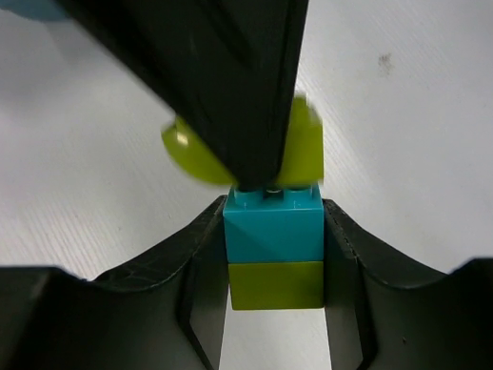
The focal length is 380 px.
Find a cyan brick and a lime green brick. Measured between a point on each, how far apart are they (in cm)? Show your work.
Cyan brick: pixel (276, 226), depth ≈ 11.6 cm
Lime green brick: pixel (262, 285), depth ≈ 12.5 cm
Difference in the image plane ≈ 2.2 cm
Depth difference = 12.5 - 11.6 = 0.9 cm
Distance = sqrt(difference in the image plane^2 + depth difference^2) = sqrt(2.2^2 + 0.9^2) = 2.4 cm
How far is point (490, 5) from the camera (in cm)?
35.7
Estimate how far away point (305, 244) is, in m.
0.12
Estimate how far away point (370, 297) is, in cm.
6.4
